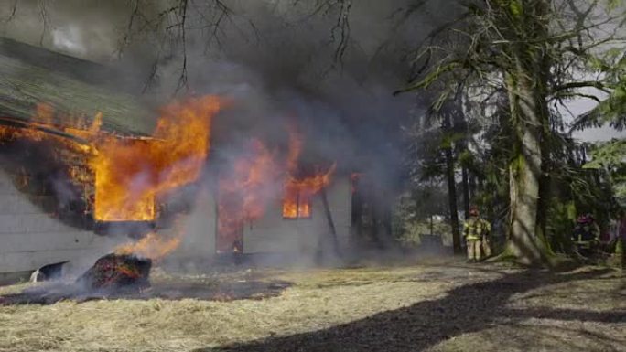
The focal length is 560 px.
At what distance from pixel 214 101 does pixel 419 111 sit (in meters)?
10.2

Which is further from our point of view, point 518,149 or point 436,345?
point 518,149

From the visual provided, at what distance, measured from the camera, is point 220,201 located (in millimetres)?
14086

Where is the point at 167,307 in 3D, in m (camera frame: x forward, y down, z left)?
(6.69, 1.59, 1.76)

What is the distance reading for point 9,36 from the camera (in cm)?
1537

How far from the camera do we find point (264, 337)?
542 cm

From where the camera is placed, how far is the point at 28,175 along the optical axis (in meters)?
9.70

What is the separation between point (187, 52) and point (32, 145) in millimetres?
5961

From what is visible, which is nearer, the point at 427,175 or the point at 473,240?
the point at 473,240

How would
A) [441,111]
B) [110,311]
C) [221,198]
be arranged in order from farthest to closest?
[441,111]
[221,198]
[110,311]

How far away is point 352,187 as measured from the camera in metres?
18.9

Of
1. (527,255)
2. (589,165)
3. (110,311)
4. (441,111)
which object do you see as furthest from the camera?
(441,111)

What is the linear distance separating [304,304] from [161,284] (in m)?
3.34

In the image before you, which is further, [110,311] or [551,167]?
[551,167]

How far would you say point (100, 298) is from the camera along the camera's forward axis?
24.5 ft

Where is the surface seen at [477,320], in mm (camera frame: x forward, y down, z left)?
(6145, 1599, -1816)

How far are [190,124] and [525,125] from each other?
24.8ft

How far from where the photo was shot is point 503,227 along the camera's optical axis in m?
19.1

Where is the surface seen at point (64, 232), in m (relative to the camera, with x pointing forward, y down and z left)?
(10.43, 1.06, 4.66)

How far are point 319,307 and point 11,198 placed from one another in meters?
5.90

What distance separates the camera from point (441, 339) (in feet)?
17.2

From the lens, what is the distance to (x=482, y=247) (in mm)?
13781

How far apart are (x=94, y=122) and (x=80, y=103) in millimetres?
1174
